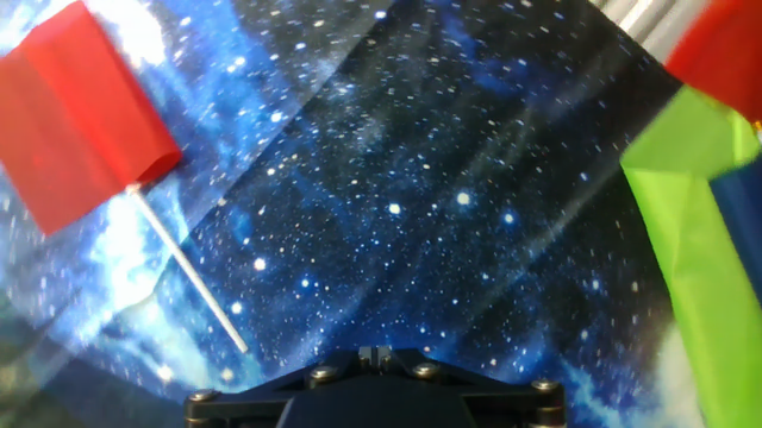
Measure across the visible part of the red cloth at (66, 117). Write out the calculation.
Actual span ~ 14.0 cm
Endpoints: (21, 44), (113, 194)
Span in the image = sqrt((113 - 21)**2 + (194 - 44)**2) = 176 px
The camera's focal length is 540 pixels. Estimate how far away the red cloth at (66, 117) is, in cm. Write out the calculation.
Distance = focal length * actual span / span in the image = 540 * 14.0 / 176 = 43.0 cm
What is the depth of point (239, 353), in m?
0.425
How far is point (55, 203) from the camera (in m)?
0.427
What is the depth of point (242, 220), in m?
0.423
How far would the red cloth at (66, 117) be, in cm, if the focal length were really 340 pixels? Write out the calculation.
Distance = focal length * actual span / span in the image = 340 * 14.0 / 176 = 27.0 cm
